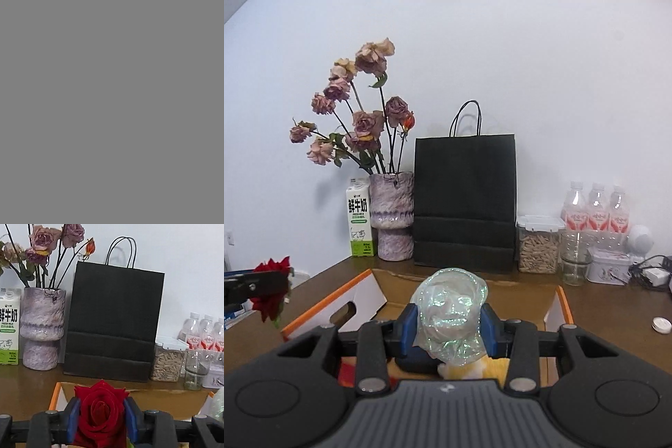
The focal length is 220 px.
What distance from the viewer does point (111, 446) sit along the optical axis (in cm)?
12.7

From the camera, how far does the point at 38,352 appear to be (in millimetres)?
616

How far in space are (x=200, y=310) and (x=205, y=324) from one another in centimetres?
5.6

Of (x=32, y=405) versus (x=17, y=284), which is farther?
(x=17, y=284)

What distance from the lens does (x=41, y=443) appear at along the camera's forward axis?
0.227ft

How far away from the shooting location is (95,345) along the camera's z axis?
626mm

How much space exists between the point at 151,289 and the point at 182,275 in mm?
192

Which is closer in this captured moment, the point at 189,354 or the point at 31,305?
the point at 31,305

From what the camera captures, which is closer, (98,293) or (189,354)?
(98,293)

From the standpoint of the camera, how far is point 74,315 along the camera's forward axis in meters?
0.61

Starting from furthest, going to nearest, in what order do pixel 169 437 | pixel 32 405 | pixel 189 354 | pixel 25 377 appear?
pixel 189 354
pixel 25 377
pixel 32 405
pixel 169 437

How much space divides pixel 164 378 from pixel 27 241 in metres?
0.64

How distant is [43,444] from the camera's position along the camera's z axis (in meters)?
0.07

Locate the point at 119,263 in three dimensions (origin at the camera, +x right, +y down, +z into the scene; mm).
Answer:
(25, -237, 695)

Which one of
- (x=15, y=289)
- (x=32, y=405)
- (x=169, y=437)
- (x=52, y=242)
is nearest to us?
(x=169, y=437)

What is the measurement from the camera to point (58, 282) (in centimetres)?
68.0

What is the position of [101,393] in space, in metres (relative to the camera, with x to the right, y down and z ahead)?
(-0.006, 0.036, 0.134)

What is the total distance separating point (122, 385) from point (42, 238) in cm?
44.5

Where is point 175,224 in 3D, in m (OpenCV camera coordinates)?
(0.225, -0.391, 0.680)

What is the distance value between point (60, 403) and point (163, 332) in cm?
49.3

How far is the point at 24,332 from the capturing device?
23.54 inches

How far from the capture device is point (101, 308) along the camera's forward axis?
0.61m

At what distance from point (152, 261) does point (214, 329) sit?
32.9 centimetres
